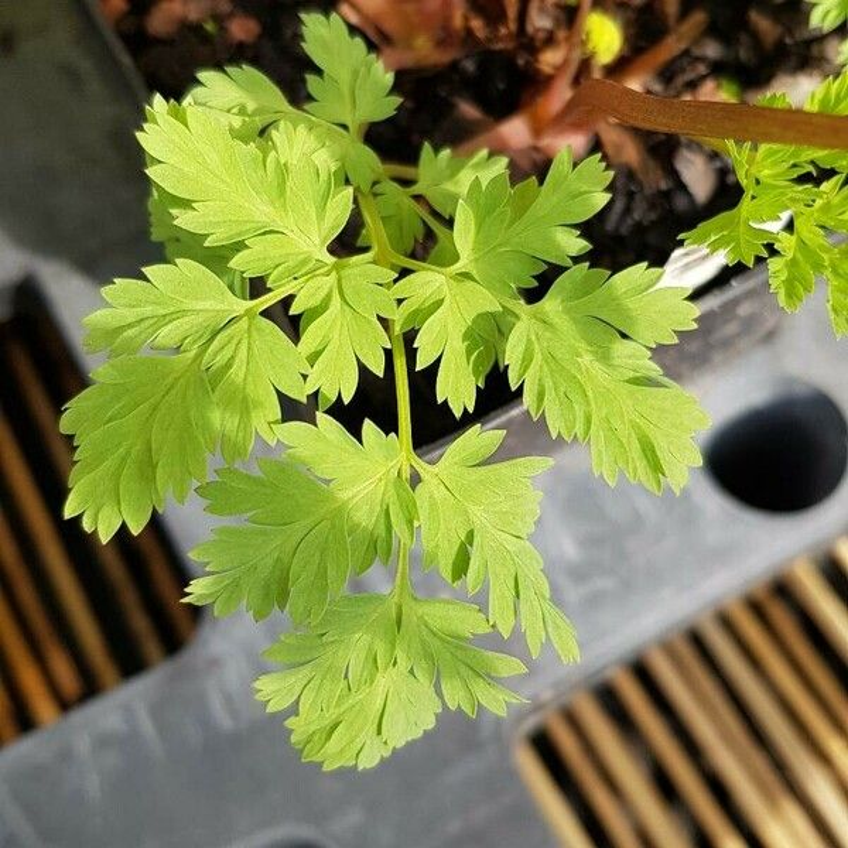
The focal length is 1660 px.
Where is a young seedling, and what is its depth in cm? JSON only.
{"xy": [345, 325], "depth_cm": 22.2}
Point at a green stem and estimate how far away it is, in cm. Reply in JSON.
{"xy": [399, 371], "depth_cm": 23.0}
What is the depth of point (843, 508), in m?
0.294
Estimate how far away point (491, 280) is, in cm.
22.6
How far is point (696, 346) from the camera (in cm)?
26.9
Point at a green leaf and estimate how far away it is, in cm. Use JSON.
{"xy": [380, 674], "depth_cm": 22.7}
